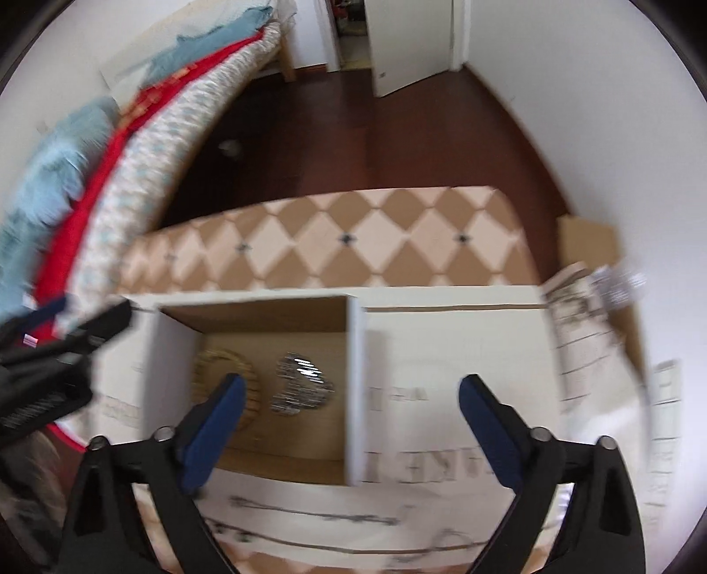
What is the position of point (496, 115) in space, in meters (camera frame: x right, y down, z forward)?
(0.773, -0.989, 1.050)

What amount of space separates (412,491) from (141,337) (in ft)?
1.15

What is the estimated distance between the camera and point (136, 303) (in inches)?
11.47

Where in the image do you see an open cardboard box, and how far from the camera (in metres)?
(353, 353), 0.162 metres

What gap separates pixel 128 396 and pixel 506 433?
381 millimetres

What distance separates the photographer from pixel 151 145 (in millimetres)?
459

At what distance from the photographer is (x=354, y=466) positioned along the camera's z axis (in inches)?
5.31

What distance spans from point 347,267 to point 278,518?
9.96 inches

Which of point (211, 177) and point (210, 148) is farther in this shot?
point (210, 148)

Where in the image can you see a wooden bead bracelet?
(251, 397)

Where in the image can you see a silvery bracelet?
[303, 389]

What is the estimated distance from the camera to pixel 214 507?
7.34 inches

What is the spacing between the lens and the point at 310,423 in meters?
0.21

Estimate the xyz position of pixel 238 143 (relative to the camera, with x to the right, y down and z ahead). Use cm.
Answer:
(-58.7, -81.8, 116.1)

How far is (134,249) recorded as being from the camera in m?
0.33

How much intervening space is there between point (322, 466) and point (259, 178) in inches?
43.42

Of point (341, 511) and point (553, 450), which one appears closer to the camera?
point (553, 450)

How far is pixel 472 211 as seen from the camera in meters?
0.28

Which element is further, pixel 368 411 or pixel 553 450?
pixel 368 411

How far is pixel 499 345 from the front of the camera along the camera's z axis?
21.9 cm
